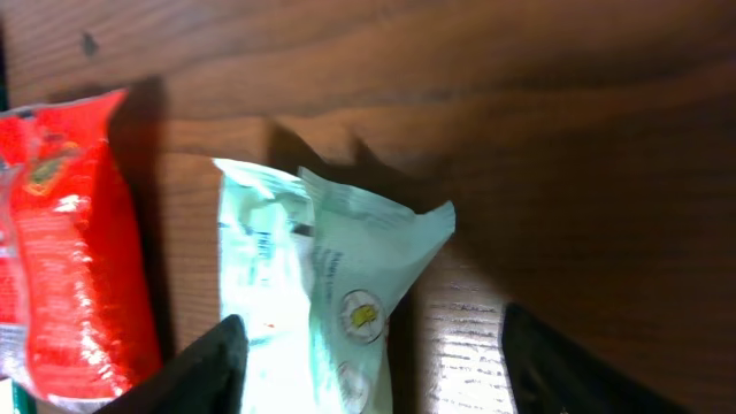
For the next grasp on the red snack bag located at column 90, row 343, shift left or shift right?
Options: left | right
Answer: left
how far is the wipes packet located at column 328, row 248 in front of gripper along the direction its pointing
Answer: 1.1 centimetres
Tell me if the tool tip is pointed at the wipes packet located at column 328, row 248 with no more than 0.94 centimetres of miss.
Options: No | Yes
Answer: No
Along the approach direction, how far is the red snack bag located at column 90, row 343 past the fingertips?
Options: 8.7 centimetres | 4.7 centimetres
Answer: 4.7 centimetres
